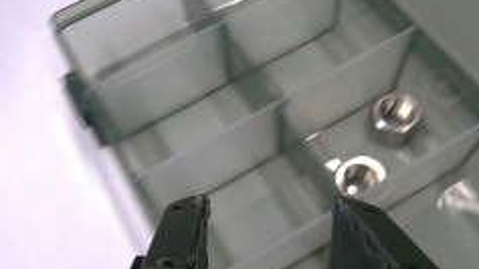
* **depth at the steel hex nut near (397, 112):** 20.3 cm
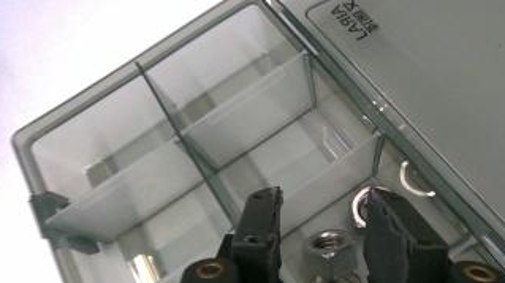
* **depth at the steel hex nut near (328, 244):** 13.6 cm
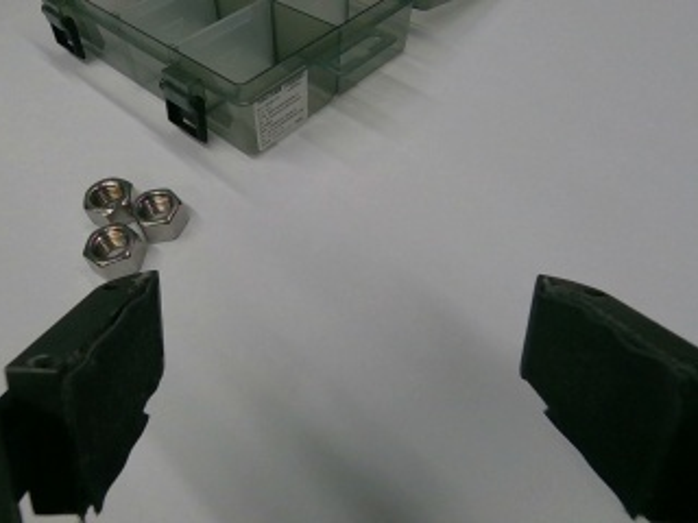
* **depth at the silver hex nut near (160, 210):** 21.6 cm
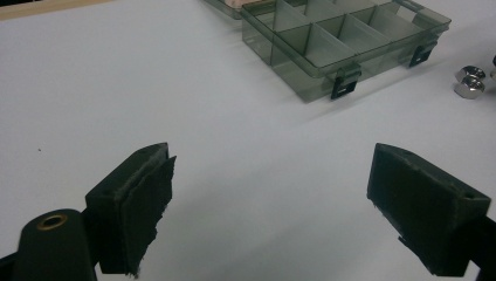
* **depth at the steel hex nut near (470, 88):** 26.4 cm
